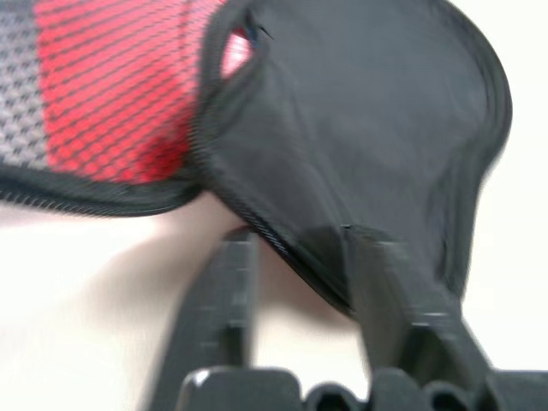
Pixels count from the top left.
How long would a straight line from point (229, 280) to point (181, 393) be? Measure in inches.
Answer: 0.9 inches
Point (181, 393) closer than point (71, 299)?
(a) No
(b) Yes
Answer: b
Point (342, 391) or point (144, 262), which one's closer?
(a) point (144, 262)
(b) point (342, 391)
Answer: b
Between point (454, 54) and point (229, 280), what's closest to the camera?
(a) point (229, 280)
(b) point (454, 54)
Answer: a
What's the z-distance of point (462, 134) from the camera?
(a) 6.0 inches
(b) 8.7 inches
(c) 2.9 inches
(d) 4.2 inches
Answer: b
Measure the straight-line distance from point (342, 391) to point (144, 262).
(a) 0.9 inches
(b) 0.5 inches
(c) 1.7 inches
(d) 3.3 inches
Answer: d
